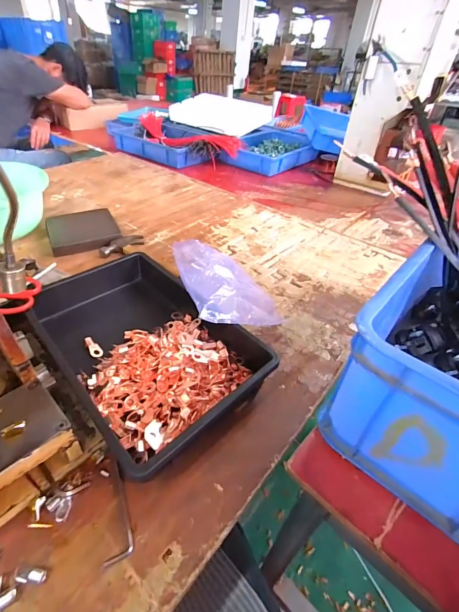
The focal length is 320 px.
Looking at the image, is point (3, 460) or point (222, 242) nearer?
point (3, 460)

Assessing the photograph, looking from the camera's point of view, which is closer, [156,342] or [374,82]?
[156,342]

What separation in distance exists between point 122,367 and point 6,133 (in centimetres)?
167.3

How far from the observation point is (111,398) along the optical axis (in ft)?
1.437

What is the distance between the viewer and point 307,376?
517 millimetres

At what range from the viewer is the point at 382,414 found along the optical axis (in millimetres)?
372

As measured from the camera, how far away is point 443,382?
0.982 feet

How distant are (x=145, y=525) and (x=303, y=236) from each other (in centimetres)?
72.5

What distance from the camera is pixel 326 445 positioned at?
1.457ft

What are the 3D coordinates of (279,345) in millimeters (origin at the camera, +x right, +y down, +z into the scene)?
(83, 66, 559)

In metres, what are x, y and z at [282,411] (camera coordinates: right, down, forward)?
(0.073, 0.146, 0.466)

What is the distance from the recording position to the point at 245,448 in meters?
0.424

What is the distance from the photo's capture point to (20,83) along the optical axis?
1.337 meters

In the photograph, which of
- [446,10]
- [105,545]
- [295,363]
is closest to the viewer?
[105,545]

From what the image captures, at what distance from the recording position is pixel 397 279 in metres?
0.432

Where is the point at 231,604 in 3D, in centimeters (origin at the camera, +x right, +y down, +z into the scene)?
(-0.1, 40.4, 45.7)

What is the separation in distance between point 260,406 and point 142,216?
652 mm

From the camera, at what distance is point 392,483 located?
403mm

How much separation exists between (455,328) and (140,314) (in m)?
0.525

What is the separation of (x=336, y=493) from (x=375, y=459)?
0.061m

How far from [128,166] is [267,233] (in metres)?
0.679

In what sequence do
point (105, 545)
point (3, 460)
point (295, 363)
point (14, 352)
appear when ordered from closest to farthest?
point (3, 460), point (105, 545), point (14, 352), point (295, 363)

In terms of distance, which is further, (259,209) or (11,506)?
(259,209)
